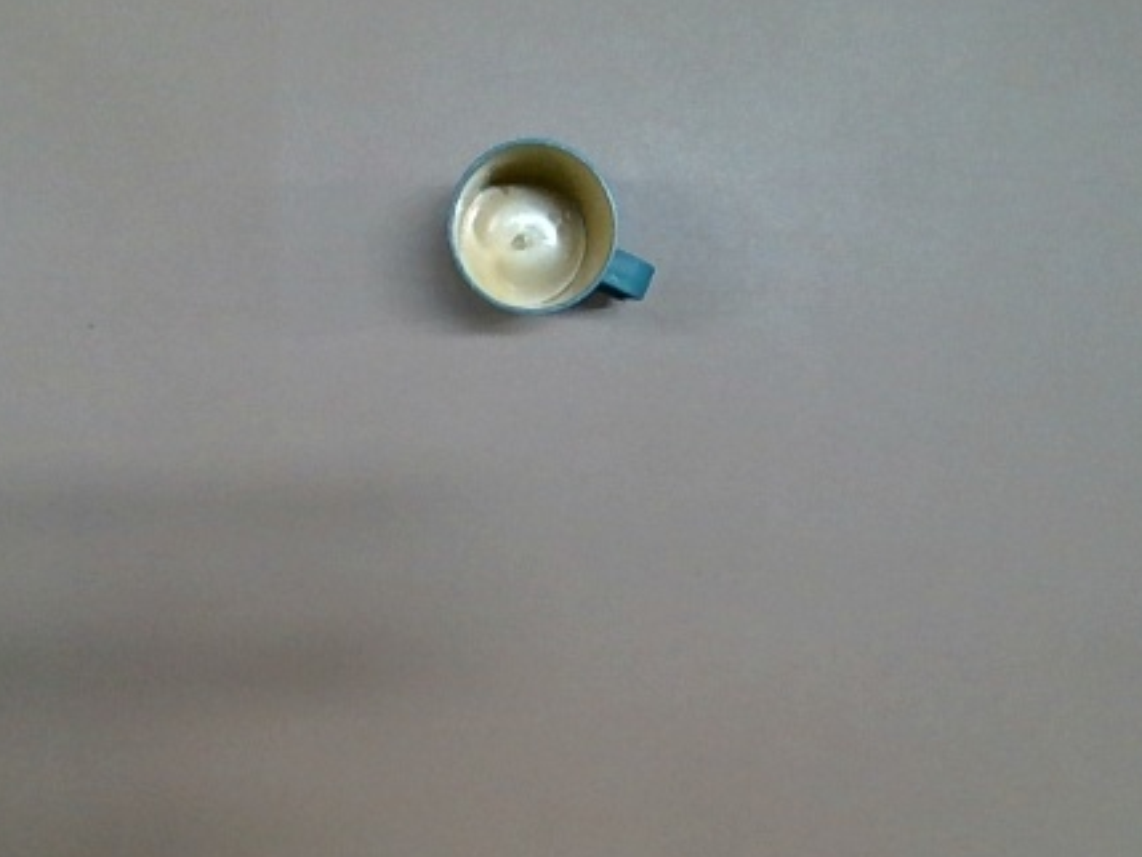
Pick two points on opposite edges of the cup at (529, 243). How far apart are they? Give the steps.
Actual size ~ 9.0 cm
Endpoints: (467, 279), (610, 197)
Size in pixels = sqrt((610 - 467)**2 + (279 - 197)**2) = 165 px
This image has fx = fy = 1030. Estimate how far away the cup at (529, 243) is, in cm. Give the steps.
Distance from the camera = focal length * actual size / size in pixels = 1030 * 9.0 / 165 = 56.2 cm
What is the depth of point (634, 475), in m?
0.613
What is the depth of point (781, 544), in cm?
62.1
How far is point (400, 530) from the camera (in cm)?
62.3
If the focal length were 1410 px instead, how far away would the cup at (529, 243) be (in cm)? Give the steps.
Distance from the camera = focal length * actual size / size in pixels = 1410 * 9.0 / 165 = 76.9 cm
